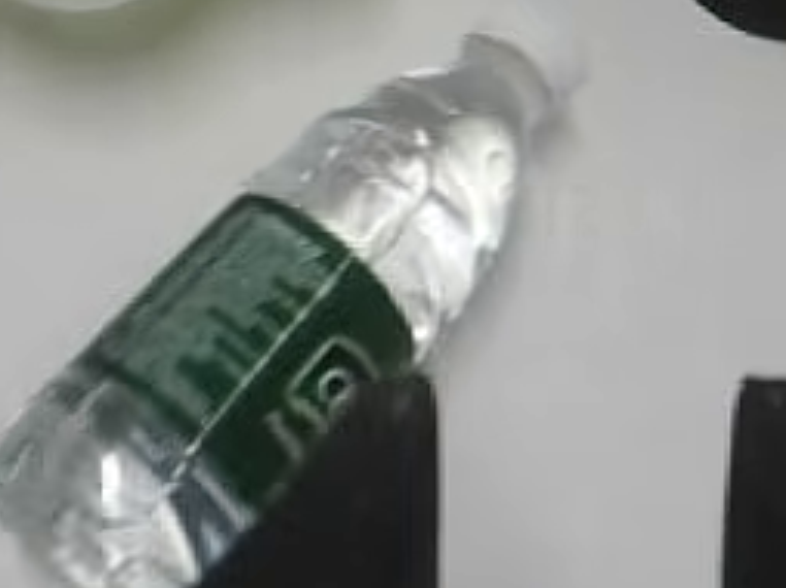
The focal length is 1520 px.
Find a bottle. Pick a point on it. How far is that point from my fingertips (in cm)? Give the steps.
Where the fingertips would meet: pixel (581, 528), depth ≈ 12.0 cm
Bottle: pixel (345, 261), depth ≈ 34.1 cm
Forward = object depth - fingertip depth = 34.1 - 12.0 = 22.1 cm
Right of the fingertips ≈ -4.8 cm
Down from the fingertips ≈ 0.6 cm
Distance = √(forward² + right² + down²) = √(22.1² + (-4.8)² + 0.6²) = 22.6 cm
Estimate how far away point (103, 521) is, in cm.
32.0
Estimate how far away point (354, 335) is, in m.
0.337
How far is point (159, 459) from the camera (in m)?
0.311
